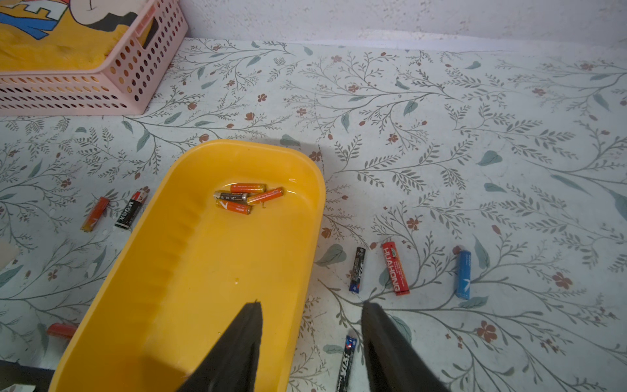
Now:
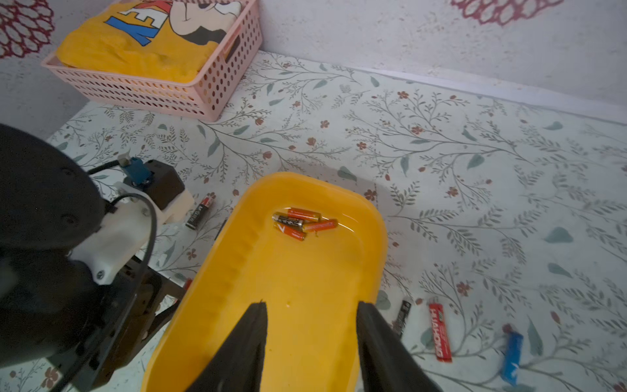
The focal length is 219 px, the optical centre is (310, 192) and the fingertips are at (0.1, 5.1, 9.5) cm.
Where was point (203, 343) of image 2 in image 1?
[141, 341]
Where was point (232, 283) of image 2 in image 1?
[172, 270]
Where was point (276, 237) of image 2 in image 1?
[220, 216]
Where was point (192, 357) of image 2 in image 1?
[126, 359]
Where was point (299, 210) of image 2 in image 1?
[243, 184]
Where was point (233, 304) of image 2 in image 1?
[176, 293]
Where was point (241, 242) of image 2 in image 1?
[178, 224]
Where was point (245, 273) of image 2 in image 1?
[187, 258]
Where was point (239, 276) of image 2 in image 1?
[180, 262]
